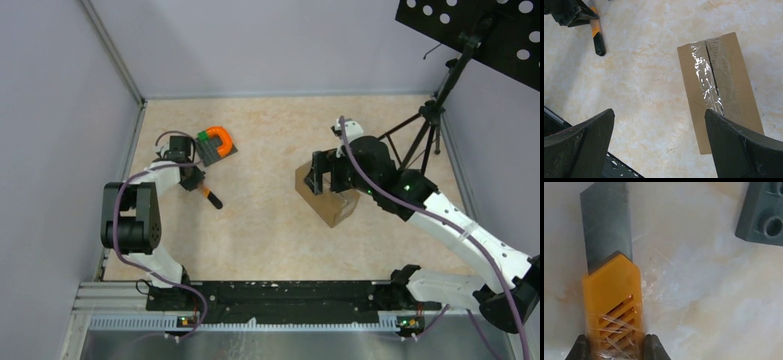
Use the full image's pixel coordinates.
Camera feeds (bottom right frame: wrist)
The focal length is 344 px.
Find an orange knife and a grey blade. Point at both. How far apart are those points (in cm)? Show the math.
Orange knife: at (615, 306), depth ≈ 13.3 cm
Grey blade: at (605, 219), depth ≈ 13.2 cm
Offset across the image ≈ 3.4 cm
Depth offset = 13.3 - 13.2 = 0.1 cm
Straight-line distance = √(offset across the image² + depth offset²) = √(3.4² + 0.1²) = 3.4 cm
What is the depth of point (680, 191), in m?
0.135
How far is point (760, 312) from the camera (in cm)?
16.7
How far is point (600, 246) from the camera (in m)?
0.136
